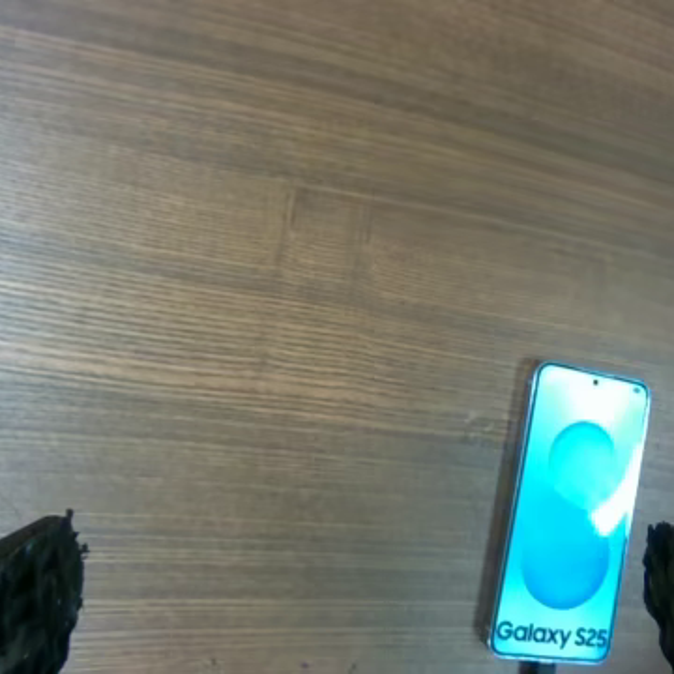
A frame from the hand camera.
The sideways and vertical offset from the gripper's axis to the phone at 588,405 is 10.9 centimetres to the right and 9.5 centimetres down.
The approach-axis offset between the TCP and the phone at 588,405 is 19.3 centimetres.
